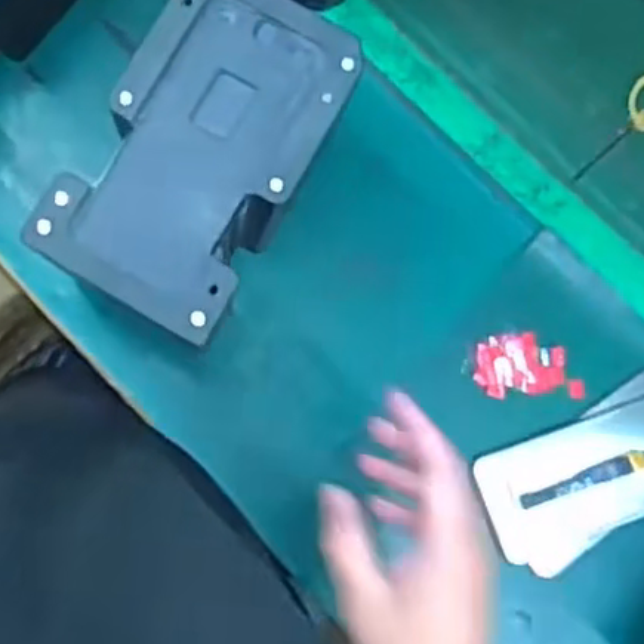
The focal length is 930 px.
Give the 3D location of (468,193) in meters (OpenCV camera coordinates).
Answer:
(0.109, -0.099, 0.715)

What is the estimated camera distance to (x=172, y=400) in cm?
67.7

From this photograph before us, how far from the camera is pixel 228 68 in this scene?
498 millimetres

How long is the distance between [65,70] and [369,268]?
0.28 m

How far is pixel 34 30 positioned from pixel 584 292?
0.46 m

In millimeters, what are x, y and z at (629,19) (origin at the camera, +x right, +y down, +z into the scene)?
(241, -239, 744)

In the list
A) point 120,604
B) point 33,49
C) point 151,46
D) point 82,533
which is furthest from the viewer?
point 33,49

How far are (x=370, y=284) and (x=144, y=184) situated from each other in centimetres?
25.6

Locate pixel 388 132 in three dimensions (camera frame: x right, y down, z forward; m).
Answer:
(0.051, -0.147, 0.714)

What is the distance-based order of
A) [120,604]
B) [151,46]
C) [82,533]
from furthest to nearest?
[151,46] > [82,533] > [120,604]

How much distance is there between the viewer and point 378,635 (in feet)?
1.64

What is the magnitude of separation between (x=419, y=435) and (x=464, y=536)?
2.09 inches

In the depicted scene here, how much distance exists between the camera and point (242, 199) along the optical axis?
0.49m

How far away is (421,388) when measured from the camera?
704mm

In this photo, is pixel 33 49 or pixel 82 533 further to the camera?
pixel 33 49

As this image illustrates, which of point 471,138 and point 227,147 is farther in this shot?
point 471,138

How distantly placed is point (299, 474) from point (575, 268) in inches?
9.92

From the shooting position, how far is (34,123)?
697 mm

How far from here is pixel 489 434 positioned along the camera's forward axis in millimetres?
698

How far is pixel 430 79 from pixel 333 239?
0.471 feet

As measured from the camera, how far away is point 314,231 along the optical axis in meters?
0.70

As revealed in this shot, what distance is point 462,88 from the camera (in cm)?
72.5

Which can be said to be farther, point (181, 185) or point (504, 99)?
point (504, 99)
